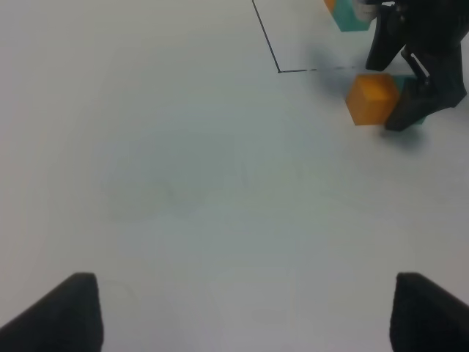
What lateral offset separates the orange cube at column 371, row 100 from the gripper's fingertips, in centimeters? No need to be exact. Return JSON. Positive means right.
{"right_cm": 14}
If the hand keeps moving straight where it points, how far until the fingertips are level with the orange cube at column 371, row 100, in centimeters? No need to be exact. Return JSON.
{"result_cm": 36}
